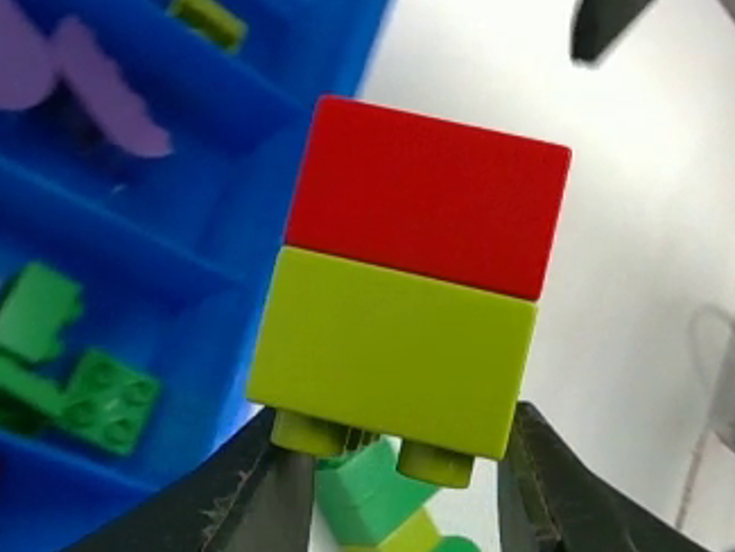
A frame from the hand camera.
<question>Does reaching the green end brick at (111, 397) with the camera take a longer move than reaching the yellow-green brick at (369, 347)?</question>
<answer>yes</answer>
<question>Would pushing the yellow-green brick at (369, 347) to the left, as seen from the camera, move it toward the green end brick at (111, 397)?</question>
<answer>yes</answer>
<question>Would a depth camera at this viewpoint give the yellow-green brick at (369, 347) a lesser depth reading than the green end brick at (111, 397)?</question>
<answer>yes</answer>
